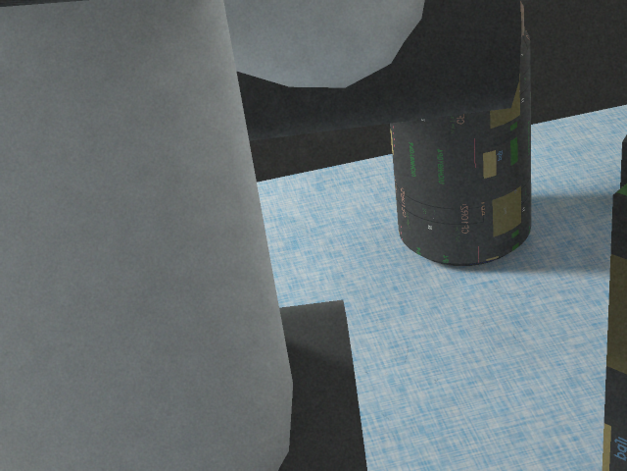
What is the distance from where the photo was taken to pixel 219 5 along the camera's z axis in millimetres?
198

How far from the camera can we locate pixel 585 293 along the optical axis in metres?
0.65

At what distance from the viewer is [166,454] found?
24.2 cm

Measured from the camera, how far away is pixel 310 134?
1.08 meters

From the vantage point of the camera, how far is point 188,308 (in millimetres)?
215

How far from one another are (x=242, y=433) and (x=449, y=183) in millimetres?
403

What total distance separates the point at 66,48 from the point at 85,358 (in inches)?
2.69

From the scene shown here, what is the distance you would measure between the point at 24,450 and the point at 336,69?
166mm

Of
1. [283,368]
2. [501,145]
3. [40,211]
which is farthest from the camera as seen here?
[501,145]

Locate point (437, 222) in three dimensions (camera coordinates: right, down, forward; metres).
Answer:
(0.069, -0.007, 0.662)

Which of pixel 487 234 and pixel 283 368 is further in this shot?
pixel 487 234

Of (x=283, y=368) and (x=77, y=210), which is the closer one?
(x=77, y=210)

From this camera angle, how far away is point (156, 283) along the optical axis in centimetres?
20.4

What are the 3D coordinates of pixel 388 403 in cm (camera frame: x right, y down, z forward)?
(3.7, 8.4, 59.2)

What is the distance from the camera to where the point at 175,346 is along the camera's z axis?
8.66 inches

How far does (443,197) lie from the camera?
651mm

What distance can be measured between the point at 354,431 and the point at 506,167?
0.38 meters

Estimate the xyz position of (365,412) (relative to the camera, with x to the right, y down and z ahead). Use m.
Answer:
(0.026, 0.088, 0.588)

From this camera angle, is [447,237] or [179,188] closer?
[179,188]

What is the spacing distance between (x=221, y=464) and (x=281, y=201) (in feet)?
1.66

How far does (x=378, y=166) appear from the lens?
784mm

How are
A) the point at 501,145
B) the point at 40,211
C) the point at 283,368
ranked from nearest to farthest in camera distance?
the point at 40,211 → the point at 283,368 → the point at 501,145

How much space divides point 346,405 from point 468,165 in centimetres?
35.9
